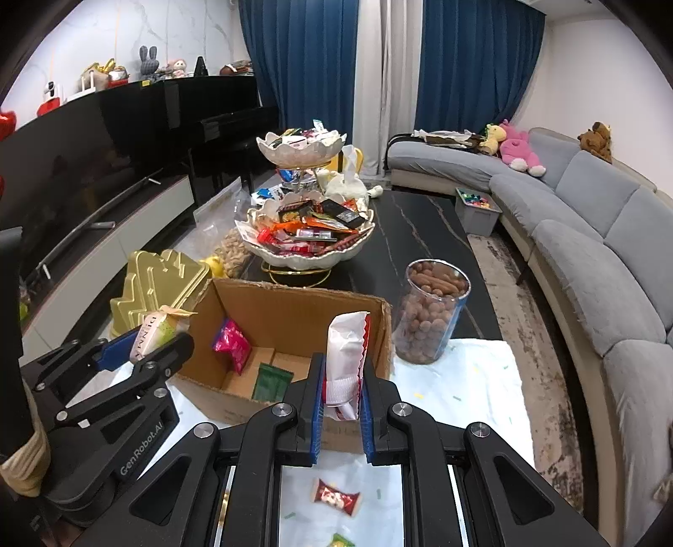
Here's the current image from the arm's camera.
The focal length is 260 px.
Pixel [317, 131] has a depth from the camera of 0.5 metres.
From where the picture was taken, pixel [533, 163] is about 1.5 metres away.
The distance separating pixel [317, 131] and pixel [337, 494] is roughly 0.7 metres.
The z-distance from the camera to pixel [472, 148] is 1.7 metres.
